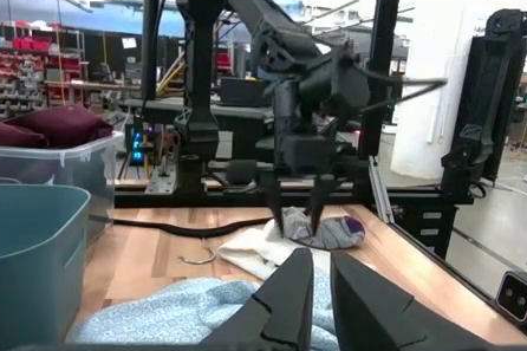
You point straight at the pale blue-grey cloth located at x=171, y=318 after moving 10.6cm to the left and 14.7cm down.
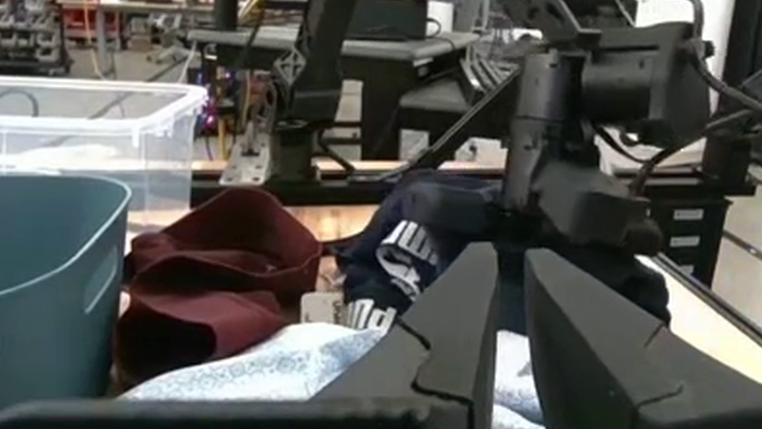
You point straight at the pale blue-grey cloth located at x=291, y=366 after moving 10.1cm to the left and 16.9cm down.
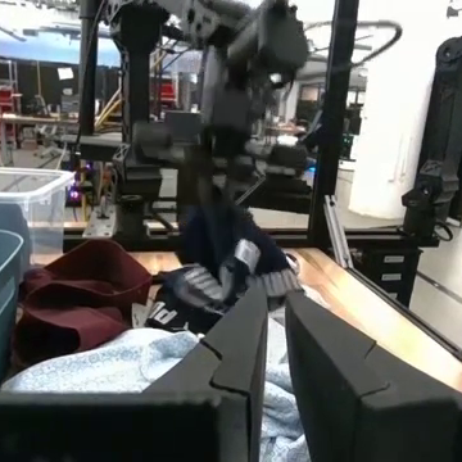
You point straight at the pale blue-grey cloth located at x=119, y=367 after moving 10.5cm to the left and 15.6cm down.
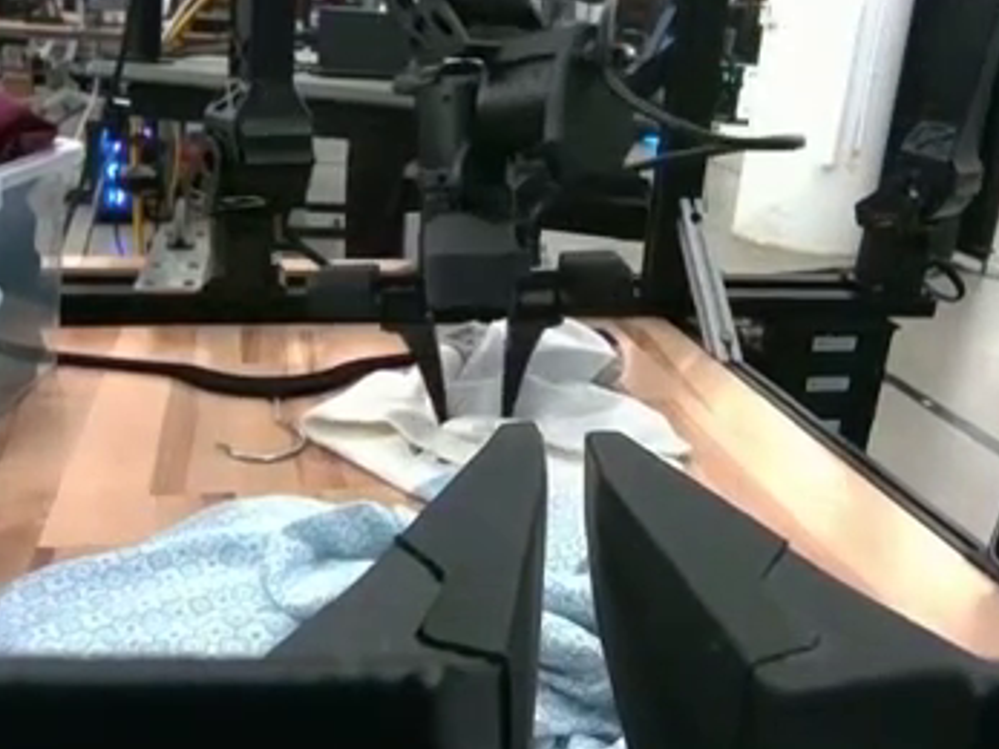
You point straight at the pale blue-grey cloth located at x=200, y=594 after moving 10.6cm to the left and 14.6cm down.
